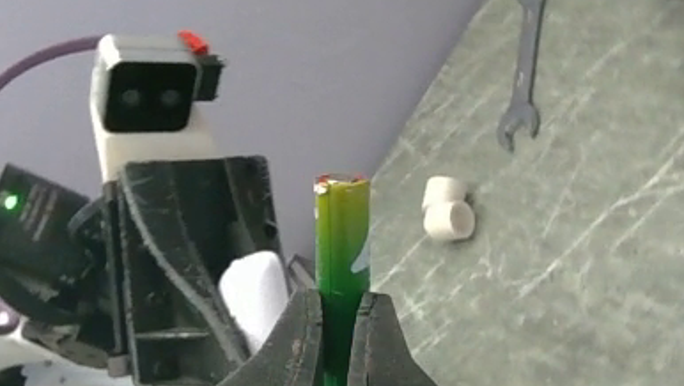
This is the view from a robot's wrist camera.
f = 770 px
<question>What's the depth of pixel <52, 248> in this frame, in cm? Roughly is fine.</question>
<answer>40</answer>
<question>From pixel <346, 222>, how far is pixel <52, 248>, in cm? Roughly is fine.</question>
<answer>30</answer>
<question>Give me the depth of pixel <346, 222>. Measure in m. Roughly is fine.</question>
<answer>0.14</answer>
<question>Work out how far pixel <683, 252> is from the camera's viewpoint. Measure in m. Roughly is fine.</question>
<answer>0.51</answer>
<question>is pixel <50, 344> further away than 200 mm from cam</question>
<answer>Yep.</answer>
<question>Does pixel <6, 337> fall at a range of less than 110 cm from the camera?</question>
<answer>Yep.</answer>
